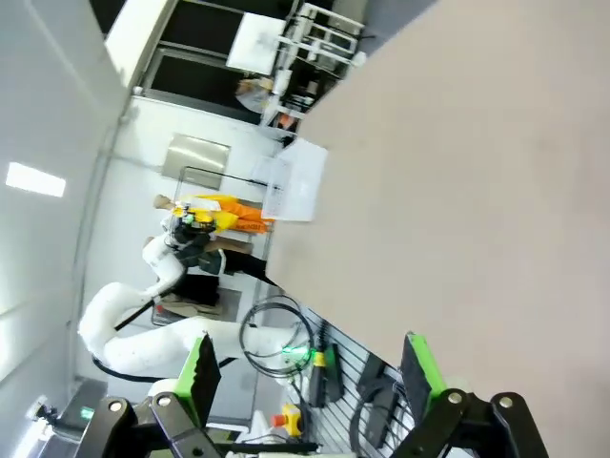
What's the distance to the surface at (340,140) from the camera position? 2.6 feet, roughly.
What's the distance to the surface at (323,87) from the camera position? 9.9 feet, roughly.
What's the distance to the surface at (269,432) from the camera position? 3.6 feet, roughly.
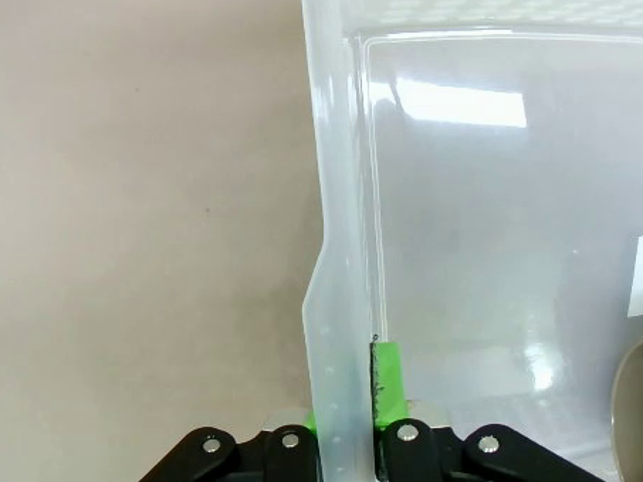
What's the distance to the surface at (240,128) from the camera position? 0.6 feet, roughly.
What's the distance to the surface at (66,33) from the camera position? 0.6 feet, roughly.
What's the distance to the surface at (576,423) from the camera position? 0.7 feet, roughly.
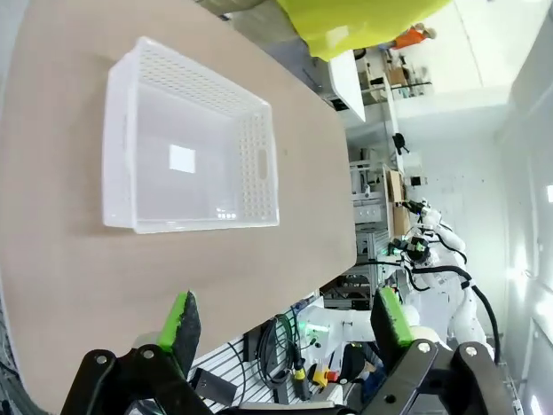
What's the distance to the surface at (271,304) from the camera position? 2.0 feet, roughly.
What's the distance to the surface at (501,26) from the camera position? 9.9 feet, roughly.
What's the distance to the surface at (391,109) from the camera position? 12.1 feet, roughly.
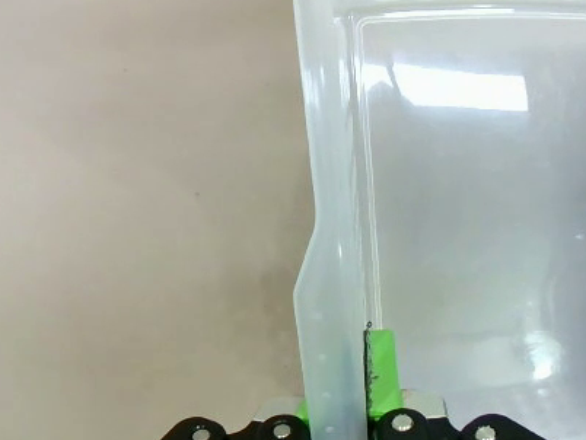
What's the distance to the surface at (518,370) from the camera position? 0.6 feet, roughly.
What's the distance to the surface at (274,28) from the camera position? 0.6 feet, roughly.
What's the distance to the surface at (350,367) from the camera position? 0.4 feet, roughly.
